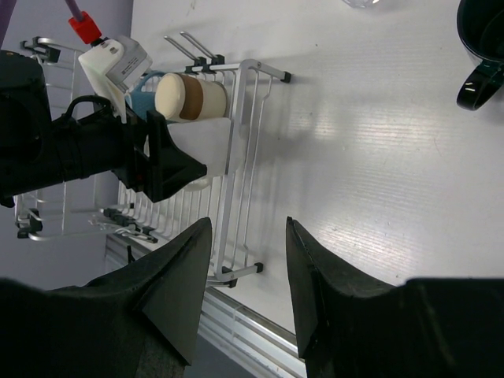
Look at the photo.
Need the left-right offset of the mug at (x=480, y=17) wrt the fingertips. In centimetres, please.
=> Right: 20.3 centimeters.
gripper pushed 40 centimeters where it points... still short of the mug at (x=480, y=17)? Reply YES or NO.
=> NO.
